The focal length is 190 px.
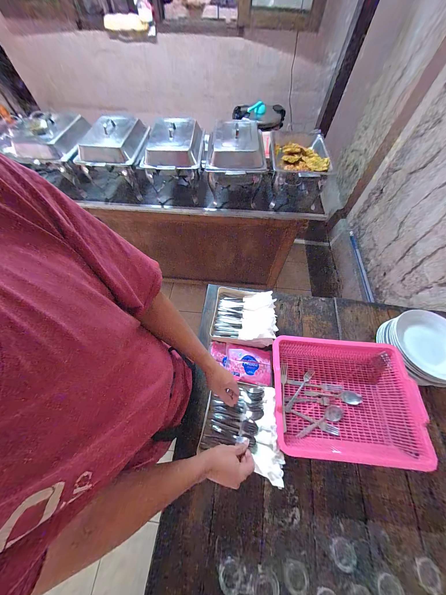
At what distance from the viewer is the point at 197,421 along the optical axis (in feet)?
2.045

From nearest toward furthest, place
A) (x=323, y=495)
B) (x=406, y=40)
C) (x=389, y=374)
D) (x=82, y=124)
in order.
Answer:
(x=323, y=495) → (x=389, y=374) → (x=82, y=124) → (x=406, y=40)

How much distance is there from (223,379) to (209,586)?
17.16 inches

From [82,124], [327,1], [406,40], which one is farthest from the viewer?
[406,40]

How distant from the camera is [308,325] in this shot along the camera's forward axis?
768mm

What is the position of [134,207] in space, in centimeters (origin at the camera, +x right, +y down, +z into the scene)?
(-46.0, -46.5, 99.4)

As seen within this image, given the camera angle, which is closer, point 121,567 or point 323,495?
point 323,495

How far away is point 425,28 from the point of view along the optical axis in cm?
113.2

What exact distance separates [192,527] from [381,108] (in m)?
2.739

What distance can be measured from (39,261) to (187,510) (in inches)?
28.81

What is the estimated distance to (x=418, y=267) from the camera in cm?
106.6

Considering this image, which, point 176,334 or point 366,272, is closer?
point 176,334

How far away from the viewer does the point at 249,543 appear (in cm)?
46.7

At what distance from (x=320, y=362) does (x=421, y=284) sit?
0.881 metres

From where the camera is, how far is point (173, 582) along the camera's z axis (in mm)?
439

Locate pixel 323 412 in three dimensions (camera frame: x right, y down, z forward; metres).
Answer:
(0.319, 0.365, 0.607)

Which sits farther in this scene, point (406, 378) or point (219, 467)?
point (406, 378)

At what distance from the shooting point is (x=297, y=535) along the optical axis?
1.583 ft

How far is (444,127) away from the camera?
39.06 inches

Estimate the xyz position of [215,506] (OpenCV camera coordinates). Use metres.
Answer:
(-0.021, 0.595, 0.544)

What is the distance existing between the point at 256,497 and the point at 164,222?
3.823 feet

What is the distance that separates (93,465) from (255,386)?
1.536ft

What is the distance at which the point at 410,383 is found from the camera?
0.556 metres
